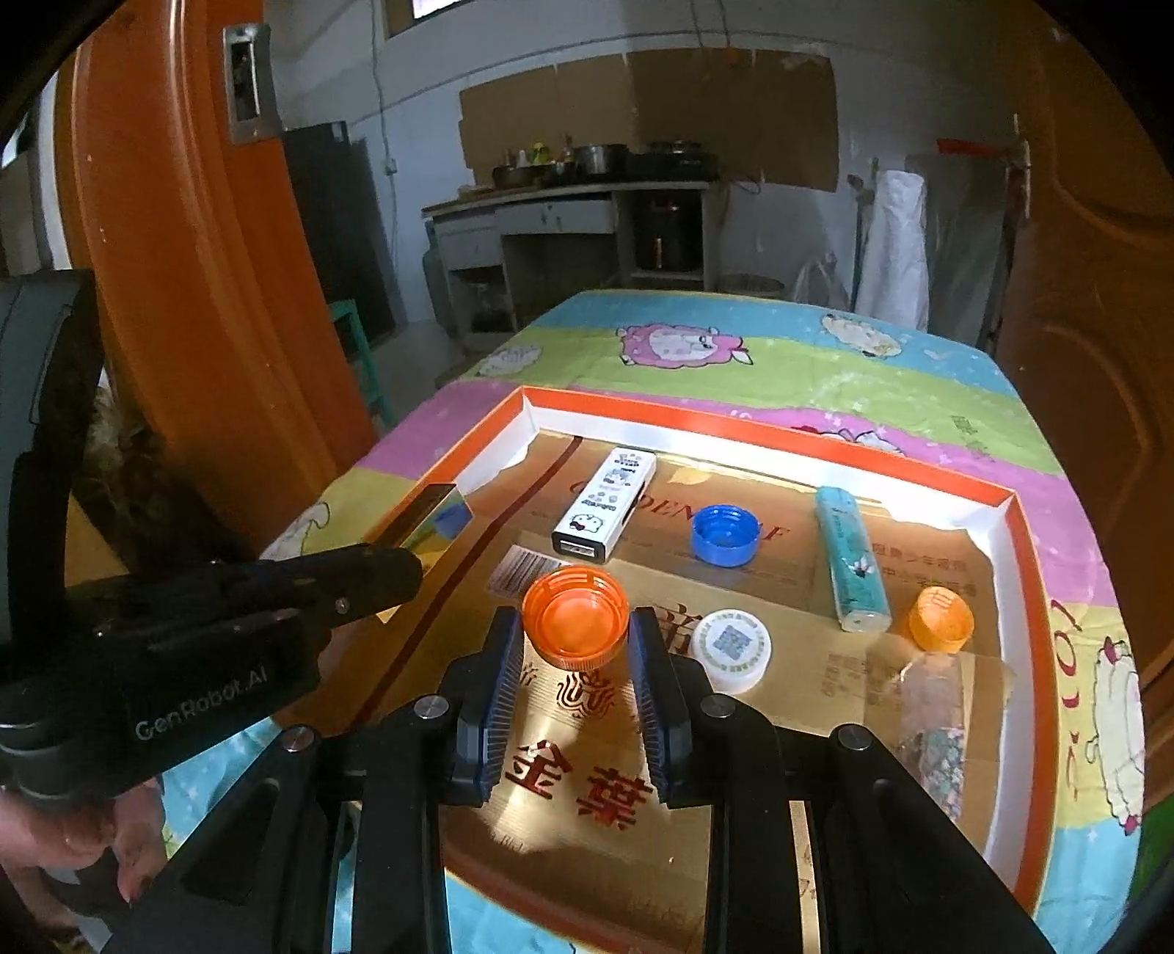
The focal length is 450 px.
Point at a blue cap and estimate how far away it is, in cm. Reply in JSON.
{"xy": [727, 531], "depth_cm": 19.6}
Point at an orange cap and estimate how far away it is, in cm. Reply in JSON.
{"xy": [577, 610], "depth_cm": 12.9}
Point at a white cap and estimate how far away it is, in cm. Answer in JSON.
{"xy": [731, 641], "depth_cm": 14.8}
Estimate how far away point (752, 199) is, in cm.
150.9
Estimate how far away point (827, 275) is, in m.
1.038
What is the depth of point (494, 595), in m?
0.193
